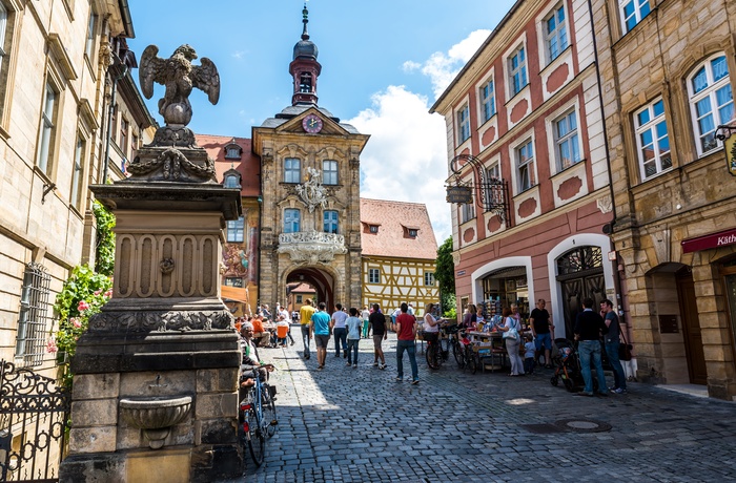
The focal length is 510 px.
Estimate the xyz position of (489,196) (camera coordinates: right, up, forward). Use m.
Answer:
(3.77, 1.39, 15.91)

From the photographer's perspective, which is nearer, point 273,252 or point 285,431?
point 285,431

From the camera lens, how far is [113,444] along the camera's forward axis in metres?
4.48

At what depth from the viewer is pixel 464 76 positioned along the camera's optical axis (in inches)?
719

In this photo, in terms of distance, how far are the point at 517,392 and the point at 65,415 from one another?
724cm

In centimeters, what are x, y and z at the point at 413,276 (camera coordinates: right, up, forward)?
(333, -256, 3734)

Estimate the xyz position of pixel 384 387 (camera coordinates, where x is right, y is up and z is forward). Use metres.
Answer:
(0.31, -2.81, 9.84)

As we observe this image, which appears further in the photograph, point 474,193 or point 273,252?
point 273,252

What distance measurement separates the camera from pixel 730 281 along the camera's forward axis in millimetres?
8414

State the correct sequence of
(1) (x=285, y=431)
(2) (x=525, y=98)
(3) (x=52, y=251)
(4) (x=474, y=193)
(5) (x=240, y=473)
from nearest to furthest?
(5) (x=240, y=473), (1) (x=285, y=431), (3) (x=52, y=251), (2) (x=525, y=98), (4) (x=474, y=193)

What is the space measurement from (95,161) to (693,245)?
14682mm

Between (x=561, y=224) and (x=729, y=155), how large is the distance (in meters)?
5.35

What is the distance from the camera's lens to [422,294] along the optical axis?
37156mm

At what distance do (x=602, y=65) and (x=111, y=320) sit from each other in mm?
11270

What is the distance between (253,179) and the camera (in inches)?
1347

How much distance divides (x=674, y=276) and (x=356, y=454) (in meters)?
7.85

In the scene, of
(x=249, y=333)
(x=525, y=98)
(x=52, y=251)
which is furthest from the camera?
(x=525, y=98)

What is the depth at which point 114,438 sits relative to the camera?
449 centimetres

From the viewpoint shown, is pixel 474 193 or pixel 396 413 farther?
pixel 474 193

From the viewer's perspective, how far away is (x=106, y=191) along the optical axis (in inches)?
195

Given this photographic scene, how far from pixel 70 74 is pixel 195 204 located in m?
8.73

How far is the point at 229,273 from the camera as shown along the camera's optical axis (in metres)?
31.2

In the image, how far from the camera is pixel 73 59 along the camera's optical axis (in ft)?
39.8
